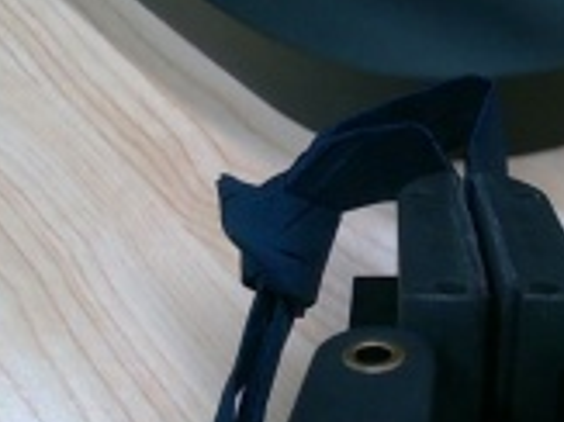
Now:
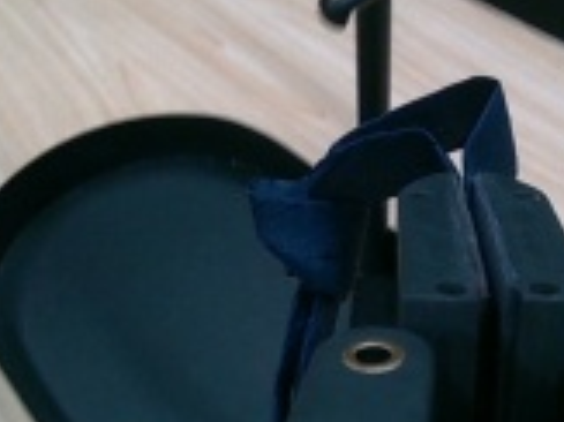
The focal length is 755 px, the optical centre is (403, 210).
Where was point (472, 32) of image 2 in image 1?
out of view
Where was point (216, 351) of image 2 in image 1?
out of view
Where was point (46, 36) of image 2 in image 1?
out of view
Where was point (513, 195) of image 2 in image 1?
on the gripper
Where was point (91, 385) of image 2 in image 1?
out of view
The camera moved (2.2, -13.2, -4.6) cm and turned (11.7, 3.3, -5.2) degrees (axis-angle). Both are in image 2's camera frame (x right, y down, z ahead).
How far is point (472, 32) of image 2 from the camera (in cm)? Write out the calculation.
Same point in image 1: out of view, so can't triangulate
Estimated depth ~ 48.9 cm
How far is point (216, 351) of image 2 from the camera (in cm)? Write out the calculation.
Same point in image 1: out of view, so can't triangulate
Estimated depth ~ 31.4 cm
